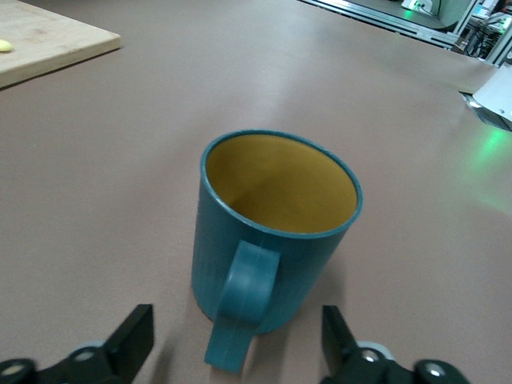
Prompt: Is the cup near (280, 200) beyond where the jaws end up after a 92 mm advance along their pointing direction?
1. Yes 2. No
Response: 2. No

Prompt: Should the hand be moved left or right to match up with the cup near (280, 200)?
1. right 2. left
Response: 1. right

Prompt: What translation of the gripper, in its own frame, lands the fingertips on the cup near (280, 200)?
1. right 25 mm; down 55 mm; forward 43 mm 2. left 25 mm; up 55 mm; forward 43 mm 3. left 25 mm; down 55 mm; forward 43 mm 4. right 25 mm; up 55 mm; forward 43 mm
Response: 4. right 25 mm; up 55 mm; forward 43 mm

